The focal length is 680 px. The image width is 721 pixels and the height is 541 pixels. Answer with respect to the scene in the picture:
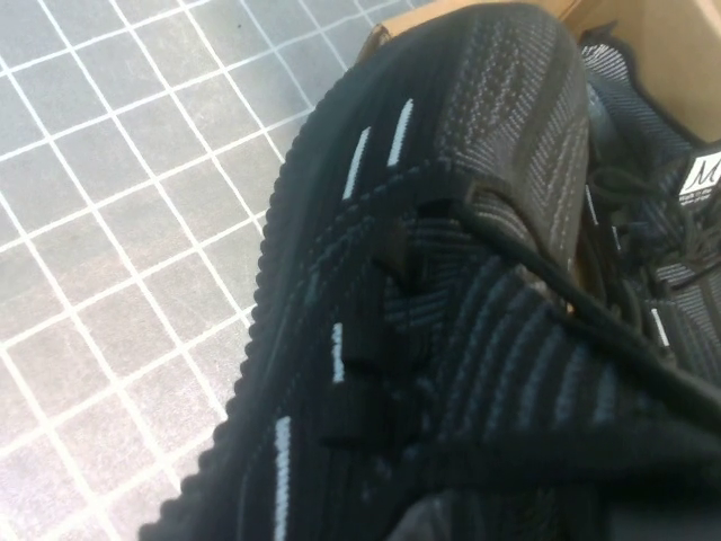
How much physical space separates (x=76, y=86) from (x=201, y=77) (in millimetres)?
75

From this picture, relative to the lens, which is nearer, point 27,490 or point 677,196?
point 27,490

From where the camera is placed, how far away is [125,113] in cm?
41.5

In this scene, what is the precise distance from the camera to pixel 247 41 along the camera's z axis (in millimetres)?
458

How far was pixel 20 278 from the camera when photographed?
36.9cm

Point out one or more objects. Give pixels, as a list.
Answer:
- held shoe (428,283)

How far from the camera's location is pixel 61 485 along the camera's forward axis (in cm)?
34.6

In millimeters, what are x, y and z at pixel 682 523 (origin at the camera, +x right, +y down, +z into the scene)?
(33, 24, 68)

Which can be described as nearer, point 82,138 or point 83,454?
point 83,454

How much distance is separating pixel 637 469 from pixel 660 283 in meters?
0.370

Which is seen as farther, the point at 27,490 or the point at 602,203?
the point at 602,203

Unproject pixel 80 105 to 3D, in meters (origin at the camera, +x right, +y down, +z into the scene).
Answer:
(-0.162, -0.103, 0.408)

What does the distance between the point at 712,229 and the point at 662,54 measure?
116 mm

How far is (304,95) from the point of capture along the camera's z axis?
459 millimetres

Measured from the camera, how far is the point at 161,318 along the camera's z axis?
386mm

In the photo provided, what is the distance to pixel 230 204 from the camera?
41.9 cm

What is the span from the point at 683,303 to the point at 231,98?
31.1 centimetres

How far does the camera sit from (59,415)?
355mm
